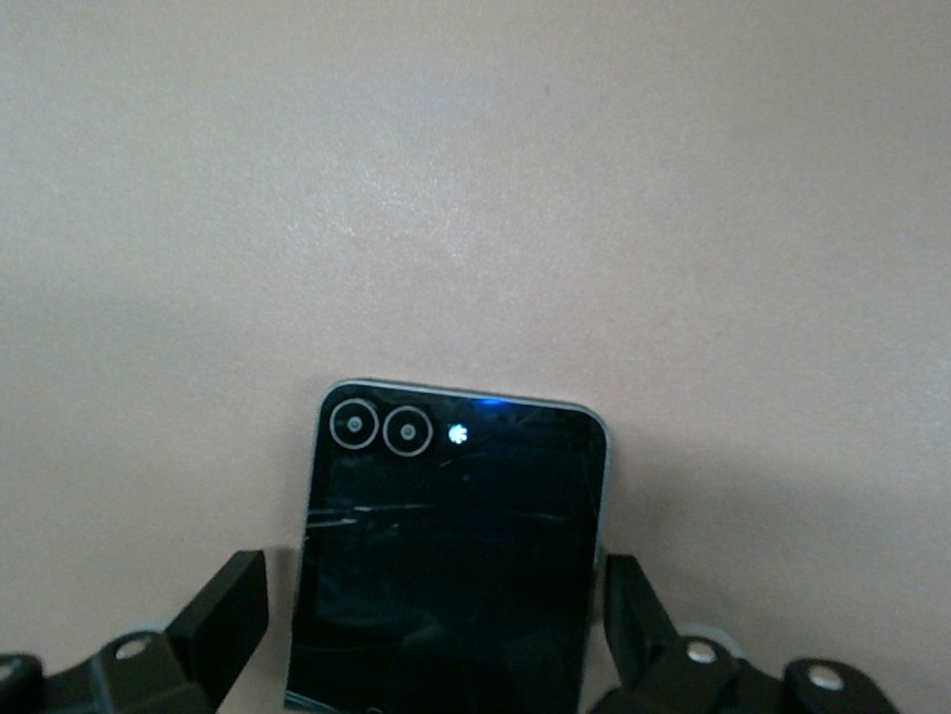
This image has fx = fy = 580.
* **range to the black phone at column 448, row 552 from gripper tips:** 3.0 centimeters
